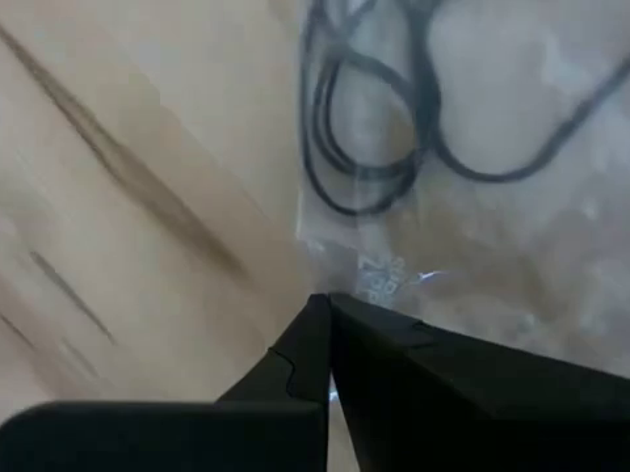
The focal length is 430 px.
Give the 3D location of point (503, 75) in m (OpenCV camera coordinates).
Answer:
(0.036, -0.031, 0.083)

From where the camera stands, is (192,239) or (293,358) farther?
(192,239)

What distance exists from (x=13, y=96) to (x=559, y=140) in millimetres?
120

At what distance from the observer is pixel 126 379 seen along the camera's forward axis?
3.97 inches

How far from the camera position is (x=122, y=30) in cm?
9.1

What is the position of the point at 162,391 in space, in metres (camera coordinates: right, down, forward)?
(-0.038, 0.038, 0.102)

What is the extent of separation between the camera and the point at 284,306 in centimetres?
9.5

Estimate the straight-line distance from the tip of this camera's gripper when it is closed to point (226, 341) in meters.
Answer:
0.028

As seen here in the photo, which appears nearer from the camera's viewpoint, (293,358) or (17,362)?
(293,358)

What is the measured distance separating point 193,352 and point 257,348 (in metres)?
0.015

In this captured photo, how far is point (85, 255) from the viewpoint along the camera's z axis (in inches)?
3.80

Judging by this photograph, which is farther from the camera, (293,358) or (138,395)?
(138,395)

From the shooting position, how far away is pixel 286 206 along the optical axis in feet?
0.302

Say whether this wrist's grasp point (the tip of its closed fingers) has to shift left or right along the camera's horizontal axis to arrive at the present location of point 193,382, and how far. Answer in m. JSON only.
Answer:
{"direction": "left", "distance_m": 0.033}

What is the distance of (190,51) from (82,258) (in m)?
0.054

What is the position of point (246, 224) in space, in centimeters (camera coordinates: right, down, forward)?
(-1.5, -0.2, 9.3)

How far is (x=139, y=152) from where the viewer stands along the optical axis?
92 mm

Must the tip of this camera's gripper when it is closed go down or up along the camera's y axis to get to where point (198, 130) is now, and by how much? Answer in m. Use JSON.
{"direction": "up", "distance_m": 0.042}

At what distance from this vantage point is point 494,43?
82 millimetres

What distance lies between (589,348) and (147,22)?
11.8 cm

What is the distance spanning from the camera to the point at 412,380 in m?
0.060

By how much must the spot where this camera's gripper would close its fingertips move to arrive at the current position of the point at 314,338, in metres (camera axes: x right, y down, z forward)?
(-0.004, 0.000, -0.030)

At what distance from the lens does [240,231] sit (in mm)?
92

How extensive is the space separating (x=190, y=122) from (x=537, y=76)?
6.9cm
